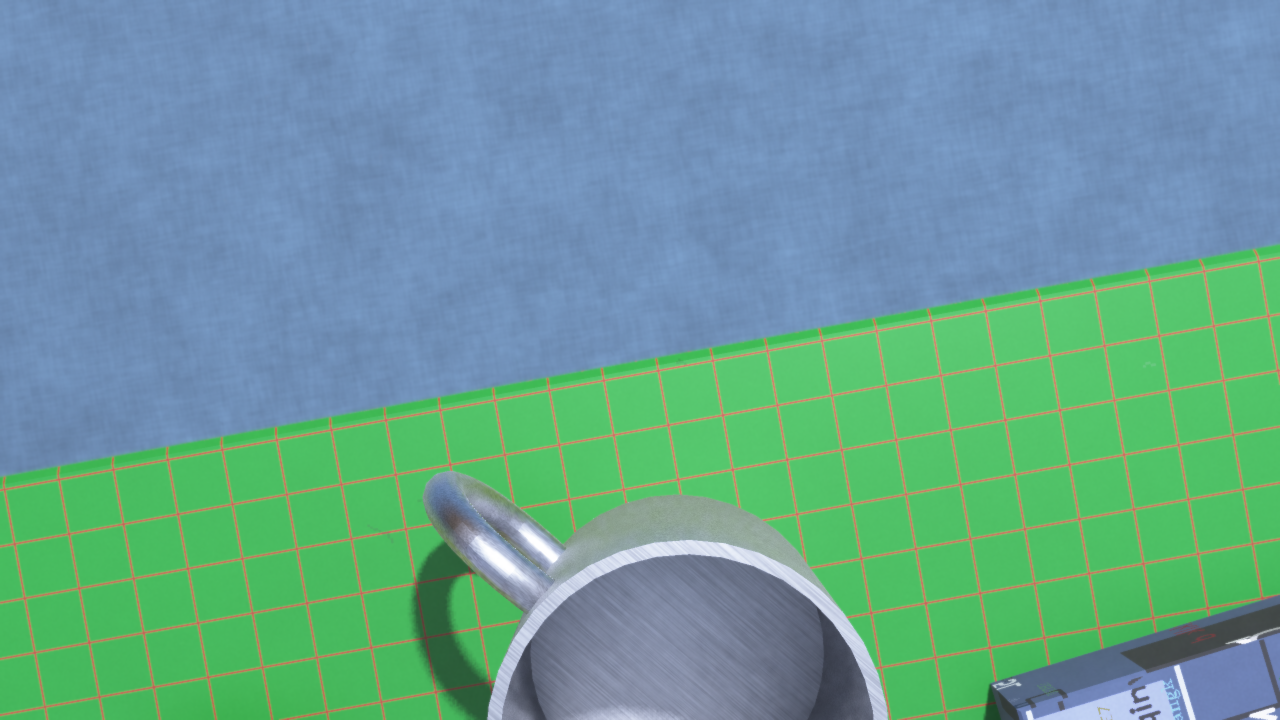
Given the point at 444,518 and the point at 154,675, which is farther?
the point at 154,675

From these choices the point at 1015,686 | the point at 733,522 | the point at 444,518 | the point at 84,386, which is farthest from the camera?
the point at 84,386

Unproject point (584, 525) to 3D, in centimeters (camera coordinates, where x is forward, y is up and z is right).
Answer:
(50.4, -4.5, -1.5)

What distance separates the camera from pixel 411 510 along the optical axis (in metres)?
0.505

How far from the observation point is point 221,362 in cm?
142.4

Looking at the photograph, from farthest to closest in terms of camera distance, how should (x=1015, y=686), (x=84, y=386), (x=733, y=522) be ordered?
(x=84, y=386)
(x=1015, y=686)
(x=733, y=522)

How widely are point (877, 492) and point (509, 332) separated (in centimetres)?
93.5

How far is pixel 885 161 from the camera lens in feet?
4.666

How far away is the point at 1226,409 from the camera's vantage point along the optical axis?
50.5 cm

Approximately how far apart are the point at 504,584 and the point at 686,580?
0.104 m

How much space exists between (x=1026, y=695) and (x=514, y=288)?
0.974m

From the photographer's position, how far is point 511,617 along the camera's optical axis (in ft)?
1.658

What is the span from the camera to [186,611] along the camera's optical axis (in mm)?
505

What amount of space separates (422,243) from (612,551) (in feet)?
3.430

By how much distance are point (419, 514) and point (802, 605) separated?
10.7 centimetres

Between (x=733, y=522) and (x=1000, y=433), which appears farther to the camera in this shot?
(x=1000, y=433)

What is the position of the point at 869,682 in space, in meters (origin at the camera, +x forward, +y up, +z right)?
(0.392, -0.068, 0.049)

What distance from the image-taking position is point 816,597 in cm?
39.1

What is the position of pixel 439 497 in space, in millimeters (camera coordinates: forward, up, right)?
(421, -31, -46)

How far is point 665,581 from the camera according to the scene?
501mm

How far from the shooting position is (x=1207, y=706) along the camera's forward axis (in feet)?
1.537

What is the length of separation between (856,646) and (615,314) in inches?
40.88
